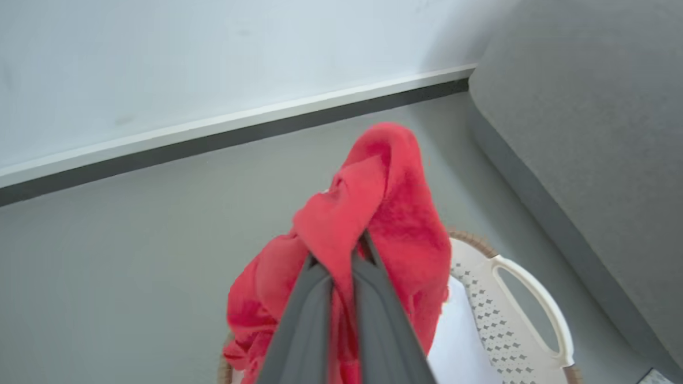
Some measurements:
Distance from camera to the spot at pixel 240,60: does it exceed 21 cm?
Yes.
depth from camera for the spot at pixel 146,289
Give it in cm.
37.4
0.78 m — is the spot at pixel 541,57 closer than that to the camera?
Yes.
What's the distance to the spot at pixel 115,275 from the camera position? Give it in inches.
14.9
